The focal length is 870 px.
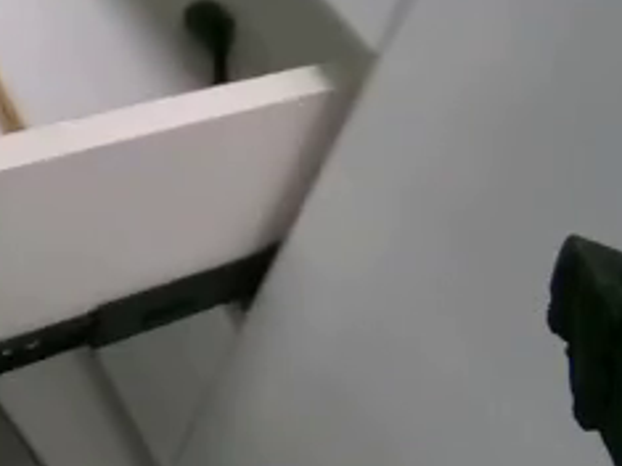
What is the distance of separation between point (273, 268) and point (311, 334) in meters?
0.043

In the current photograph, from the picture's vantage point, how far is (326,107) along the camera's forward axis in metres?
0.433

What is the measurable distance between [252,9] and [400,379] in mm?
341

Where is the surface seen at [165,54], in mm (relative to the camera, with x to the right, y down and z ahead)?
(-104, -124, 604)

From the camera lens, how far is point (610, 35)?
301 mm

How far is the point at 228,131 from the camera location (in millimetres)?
401

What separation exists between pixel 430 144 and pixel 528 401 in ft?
0.372

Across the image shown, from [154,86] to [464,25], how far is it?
287 millimetres

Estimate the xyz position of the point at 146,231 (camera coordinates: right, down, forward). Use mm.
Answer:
(-84, 0, 429)

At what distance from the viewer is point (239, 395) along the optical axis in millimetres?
568

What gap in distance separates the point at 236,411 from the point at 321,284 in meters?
0.160

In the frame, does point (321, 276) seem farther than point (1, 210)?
Yes

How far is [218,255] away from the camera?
1.616ft

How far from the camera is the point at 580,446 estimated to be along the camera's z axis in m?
0.358

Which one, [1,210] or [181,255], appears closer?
[1,210]

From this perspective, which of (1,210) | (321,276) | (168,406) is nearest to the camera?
(1,210)

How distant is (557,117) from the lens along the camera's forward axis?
12.75 inches

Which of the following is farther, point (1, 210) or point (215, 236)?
point (215, 236)

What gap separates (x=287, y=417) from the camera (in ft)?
1.738

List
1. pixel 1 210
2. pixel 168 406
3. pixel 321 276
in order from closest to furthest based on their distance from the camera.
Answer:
pixel 1 210 → pixel 321 276 → pixel 168 406

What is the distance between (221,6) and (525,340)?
38.3cm

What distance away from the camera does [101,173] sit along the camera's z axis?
37.1 centimetres

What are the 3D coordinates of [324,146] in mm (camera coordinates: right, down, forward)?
(4, -44, 462)
